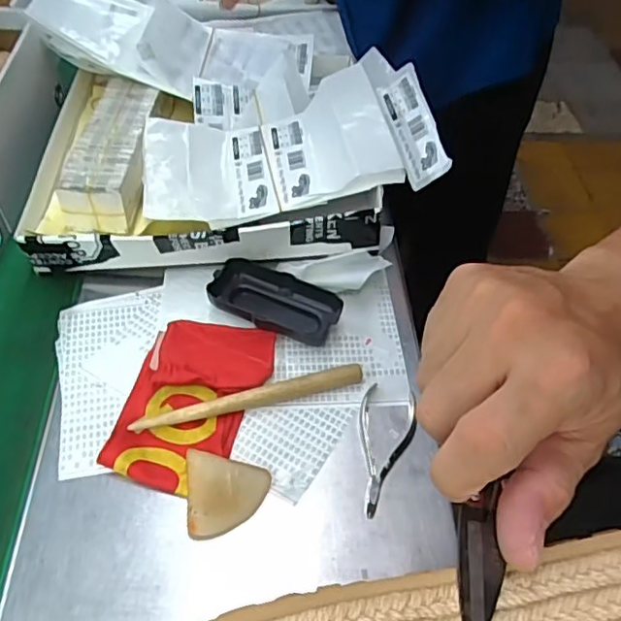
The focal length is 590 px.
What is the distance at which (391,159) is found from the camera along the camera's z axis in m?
0.511

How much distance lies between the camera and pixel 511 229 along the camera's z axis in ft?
5.471

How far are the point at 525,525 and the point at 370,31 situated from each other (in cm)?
70.1

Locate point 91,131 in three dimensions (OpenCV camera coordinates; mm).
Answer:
(-211, -173, 571)

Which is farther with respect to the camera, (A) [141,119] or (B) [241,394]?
(A) [141,119]

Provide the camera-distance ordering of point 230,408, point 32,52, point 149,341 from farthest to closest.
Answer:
point 32,52 → point 149,341 → point 230,408

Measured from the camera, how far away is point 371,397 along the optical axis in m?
0.469

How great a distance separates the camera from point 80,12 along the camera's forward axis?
26.66 inches

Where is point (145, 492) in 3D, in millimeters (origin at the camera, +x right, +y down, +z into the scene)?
(-116, 128, 415)

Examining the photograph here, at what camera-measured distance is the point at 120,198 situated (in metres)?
0.518

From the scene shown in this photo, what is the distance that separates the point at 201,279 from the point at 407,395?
21.0 centimetres

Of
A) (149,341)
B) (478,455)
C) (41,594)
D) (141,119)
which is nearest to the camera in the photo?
(478,455)

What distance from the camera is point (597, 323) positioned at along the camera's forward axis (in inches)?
8.19

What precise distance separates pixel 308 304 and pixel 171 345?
12.0 cm

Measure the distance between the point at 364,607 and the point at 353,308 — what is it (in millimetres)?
366

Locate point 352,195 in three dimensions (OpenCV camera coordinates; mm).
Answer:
(38, -103, 529)

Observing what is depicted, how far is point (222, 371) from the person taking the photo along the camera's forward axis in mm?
463

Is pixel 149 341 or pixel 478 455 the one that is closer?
pixel 478 455

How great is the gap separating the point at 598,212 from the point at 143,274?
1563 millimetres

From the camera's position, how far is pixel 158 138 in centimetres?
58.6

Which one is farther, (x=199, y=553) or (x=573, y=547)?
(x=199, y=553)

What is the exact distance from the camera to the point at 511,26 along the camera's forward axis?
0.606m

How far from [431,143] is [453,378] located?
1.297 feet
